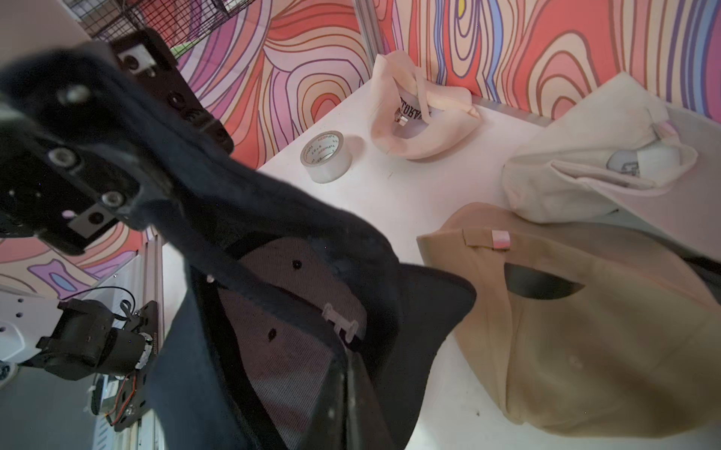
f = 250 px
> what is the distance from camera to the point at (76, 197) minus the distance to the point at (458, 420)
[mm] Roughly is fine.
-124 millimetres
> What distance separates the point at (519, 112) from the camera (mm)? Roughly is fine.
443 millimetres
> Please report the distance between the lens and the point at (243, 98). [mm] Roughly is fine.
599 millimetres
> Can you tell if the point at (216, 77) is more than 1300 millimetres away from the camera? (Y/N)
N
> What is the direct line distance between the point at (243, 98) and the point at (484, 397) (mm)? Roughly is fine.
679 millimetres
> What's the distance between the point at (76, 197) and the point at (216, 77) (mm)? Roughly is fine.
540 millimetres
